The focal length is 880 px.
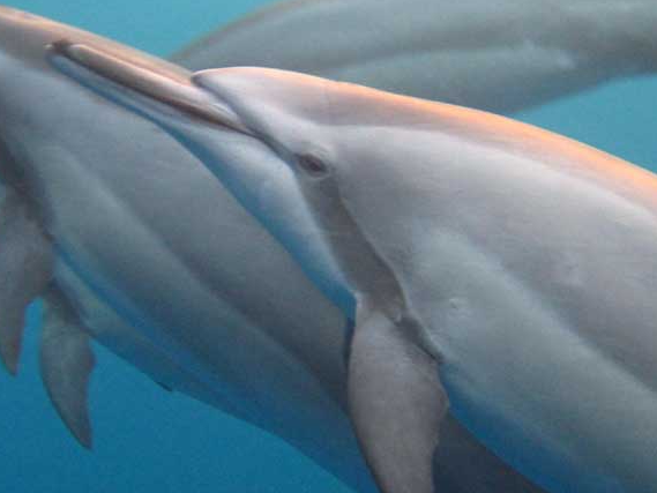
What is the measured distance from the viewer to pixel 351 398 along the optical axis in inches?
63.0

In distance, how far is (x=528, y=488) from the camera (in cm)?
221

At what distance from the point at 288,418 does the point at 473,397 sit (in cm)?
96

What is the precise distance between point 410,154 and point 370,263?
223 millimetres

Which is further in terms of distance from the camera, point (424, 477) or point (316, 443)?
point (316, 443)

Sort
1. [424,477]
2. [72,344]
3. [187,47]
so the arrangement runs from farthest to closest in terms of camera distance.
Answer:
[187,47]
[72,344]
[424,477]

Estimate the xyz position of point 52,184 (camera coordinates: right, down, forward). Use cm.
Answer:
(-77, -17, 242)

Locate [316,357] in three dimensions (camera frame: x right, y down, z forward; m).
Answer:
(-0.03, 0.29, 2.29)

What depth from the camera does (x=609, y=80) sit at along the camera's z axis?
167 inches

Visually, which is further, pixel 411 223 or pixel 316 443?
pixel 316 443

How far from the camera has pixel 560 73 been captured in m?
4.13

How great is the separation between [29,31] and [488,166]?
1.36 meters

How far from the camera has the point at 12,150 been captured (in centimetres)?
243

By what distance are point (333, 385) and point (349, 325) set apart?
0.42m

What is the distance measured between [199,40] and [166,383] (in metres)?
1.73

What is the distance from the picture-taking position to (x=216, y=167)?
178 centimetres

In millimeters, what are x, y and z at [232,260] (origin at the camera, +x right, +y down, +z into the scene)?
(-250, 36, 2285)

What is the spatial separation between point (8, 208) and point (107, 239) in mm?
362

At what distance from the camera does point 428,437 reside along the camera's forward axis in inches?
62.9

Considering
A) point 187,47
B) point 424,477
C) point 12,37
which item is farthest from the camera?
point 187,47

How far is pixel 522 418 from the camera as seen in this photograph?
166 cm

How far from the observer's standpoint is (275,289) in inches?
89.3

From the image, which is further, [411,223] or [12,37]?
[12,37]
